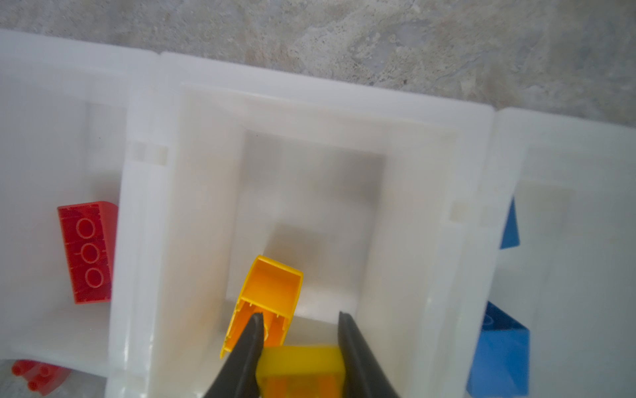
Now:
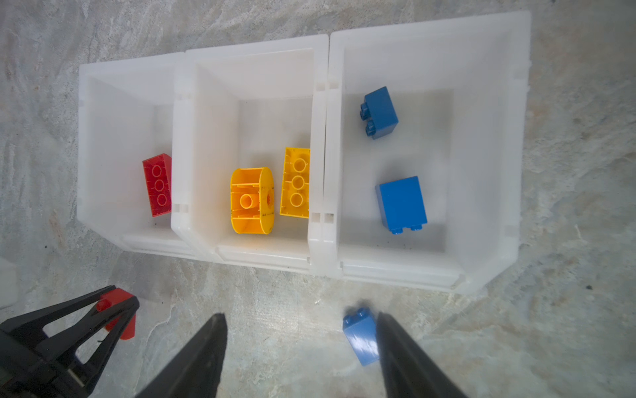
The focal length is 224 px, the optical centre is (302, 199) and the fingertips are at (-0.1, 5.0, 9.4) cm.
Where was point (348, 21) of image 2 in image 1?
[448, 43]
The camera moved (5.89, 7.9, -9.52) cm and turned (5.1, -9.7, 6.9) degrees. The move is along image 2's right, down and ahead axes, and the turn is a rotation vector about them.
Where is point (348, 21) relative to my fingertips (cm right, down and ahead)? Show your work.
In image 1: (448, 43)
Lens distortion: small
Without the rotation = (448, 43) rotated by (-5.1, 9.7, -6.9) degrees = (476, 35)
Shift in x = 476 - 348 = 128 px
Pixels from centre = 476 - 302 = 174 px
Depth = (focal length * move right - pixels from centre * move ahead) / shift = (224 * 5.89 - 174 * (-9.52)) / 128 = (1319.36 - (-1656.48)) / 128 = 2975.84 / 128 = 23.2 cm
Right of the camera ≈ 4.9 cm
Down from the camera ≈ -17.4 cm
From the fingertips = (right, down, depth) - fingertips = (4.9, -17.4, 23.2) - (-0.1, 5.0, 9.4) = (5.0, -22.4, 13.8) cm
Between the fingers? no
